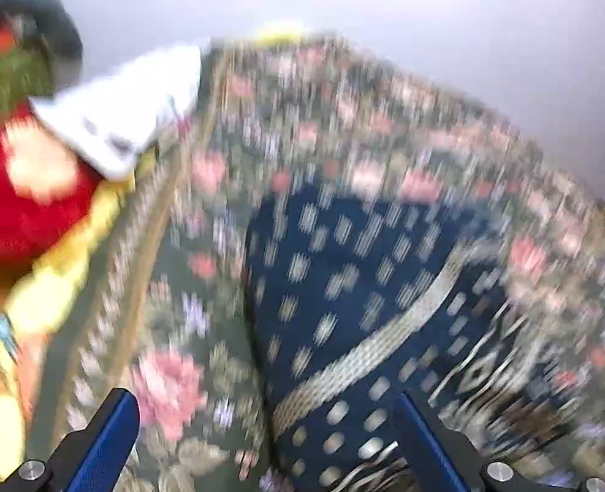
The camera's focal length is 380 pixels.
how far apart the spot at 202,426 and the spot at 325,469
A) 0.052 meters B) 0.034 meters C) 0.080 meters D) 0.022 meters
C
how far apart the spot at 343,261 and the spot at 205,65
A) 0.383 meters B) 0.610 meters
B
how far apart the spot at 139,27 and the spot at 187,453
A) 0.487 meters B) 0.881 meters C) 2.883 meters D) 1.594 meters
D
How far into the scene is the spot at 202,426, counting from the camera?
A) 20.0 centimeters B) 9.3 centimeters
A
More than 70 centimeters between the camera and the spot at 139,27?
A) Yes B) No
A
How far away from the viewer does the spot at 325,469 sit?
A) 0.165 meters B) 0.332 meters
A
